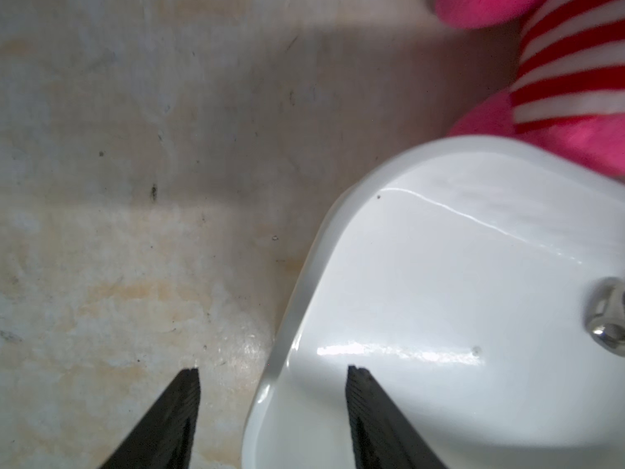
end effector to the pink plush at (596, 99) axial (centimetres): 3.0
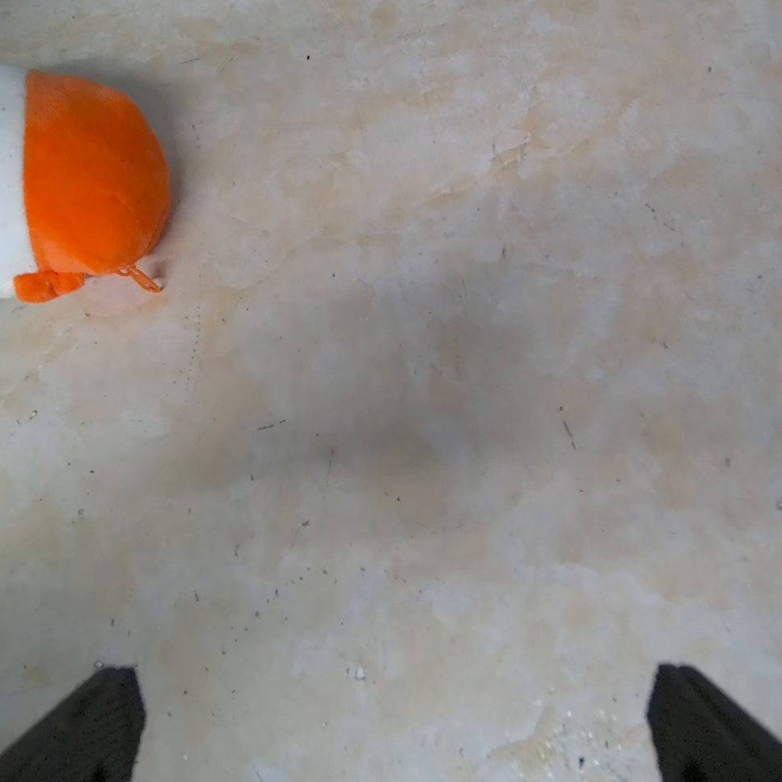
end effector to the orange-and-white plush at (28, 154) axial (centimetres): 15.1
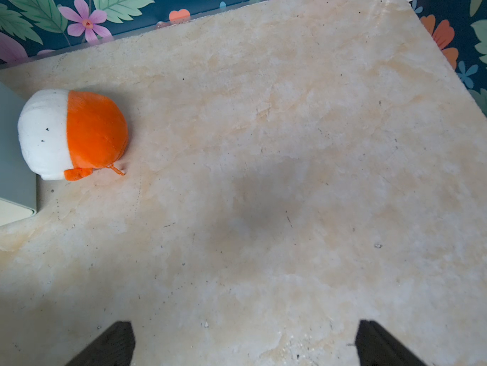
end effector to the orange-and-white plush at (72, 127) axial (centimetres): 16.7
